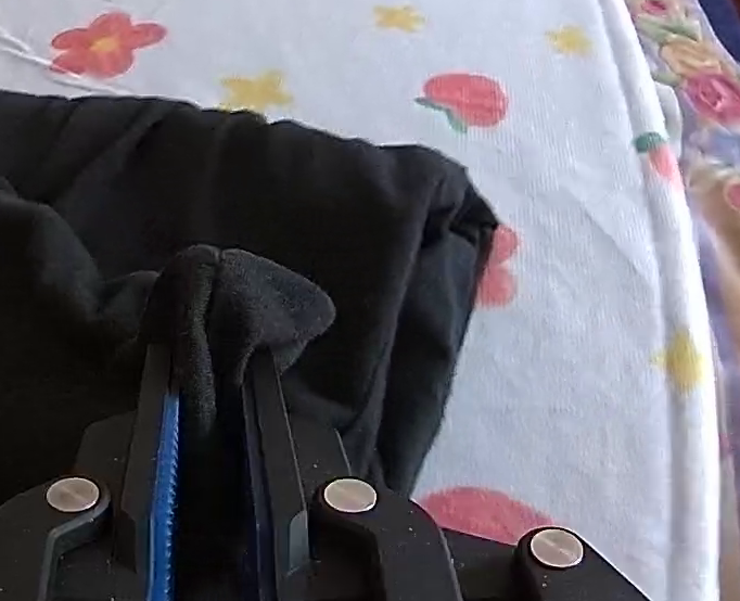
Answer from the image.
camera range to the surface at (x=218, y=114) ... 7.5 inches.
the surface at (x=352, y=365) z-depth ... 5.8 inches.
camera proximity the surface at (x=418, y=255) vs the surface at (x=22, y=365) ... The surface at (x=22, y=365).
